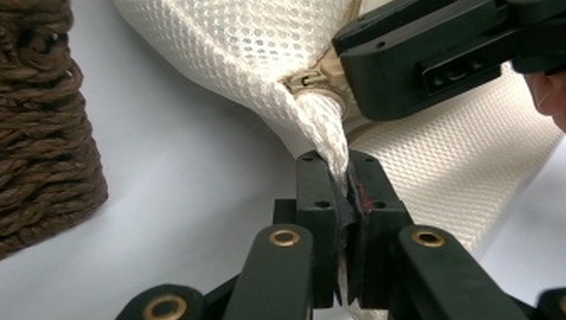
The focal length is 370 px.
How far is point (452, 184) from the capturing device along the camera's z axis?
0.531 feet

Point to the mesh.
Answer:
[236, 37]

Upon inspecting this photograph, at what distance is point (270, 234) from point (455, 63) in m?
0.056

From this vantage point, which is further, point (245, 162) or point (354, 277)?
point (245, 162)

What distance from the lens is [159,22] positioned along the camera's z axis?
4.80 inches

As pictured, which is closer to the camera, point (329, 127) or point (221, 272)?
point (329, 127)

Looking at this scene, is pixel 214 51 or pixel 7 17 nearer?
pixel 7 17

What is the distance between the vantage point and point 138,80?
0.556 ft

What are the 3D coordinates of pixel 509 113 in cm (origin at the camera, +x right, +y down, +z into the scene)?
(12.7, -2.6, 19.8)

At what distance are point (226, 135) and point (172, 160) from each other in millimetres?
27

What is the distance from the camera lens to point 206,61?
10.7 centimetres

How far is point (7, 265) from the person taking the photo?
117 mm

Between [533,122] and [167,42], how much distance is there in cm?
19.9

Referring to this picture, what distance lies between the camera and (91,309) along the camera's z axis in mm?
117

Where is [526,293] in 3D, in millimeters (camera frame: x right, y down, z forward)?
(111, 61, 160)

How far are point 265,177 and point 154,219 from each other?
4.8 cm

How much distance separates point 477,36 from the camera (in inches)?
3.39

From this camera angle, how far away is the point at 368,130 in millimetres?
161
